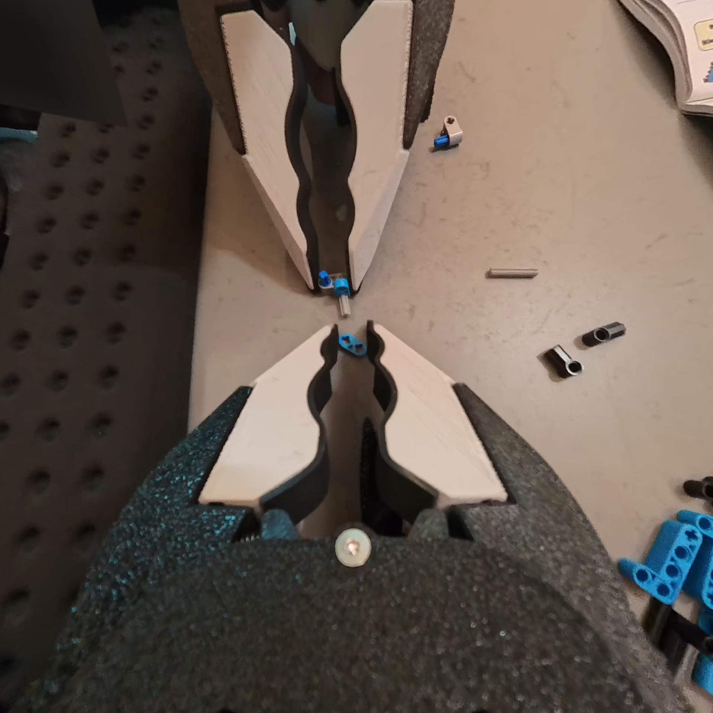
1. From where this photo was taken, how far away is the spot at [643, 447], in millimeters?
133 mm.
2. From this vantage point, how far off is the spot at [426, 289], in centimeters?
15.9 cm.
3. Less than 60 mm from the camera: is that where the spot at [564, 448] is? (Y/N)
N.
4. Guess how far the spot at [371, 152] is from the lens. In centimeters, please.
11.9 cm.
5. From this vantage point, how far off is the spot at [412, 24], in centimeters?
10.1 cm.
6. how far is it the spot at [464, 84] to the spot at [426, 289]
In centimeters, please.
14.5 cm.
